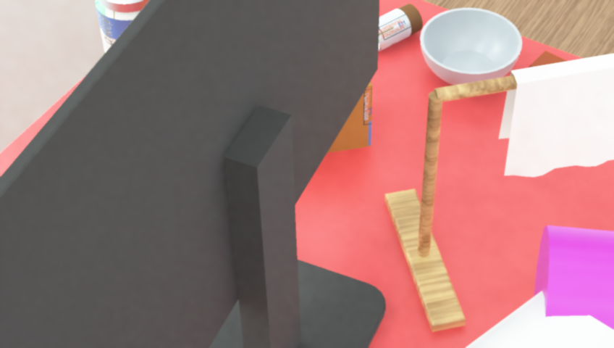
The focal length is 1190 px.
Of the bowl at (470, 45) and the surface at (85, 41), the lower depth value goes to the bowl at (470, 45).
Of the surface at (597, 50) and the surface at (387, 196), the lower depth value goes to the surface at (387, 196).
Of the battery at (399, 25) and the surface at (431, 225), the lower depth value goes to the surface at (431, 225).
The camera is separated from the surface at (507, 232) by 1121 mm.
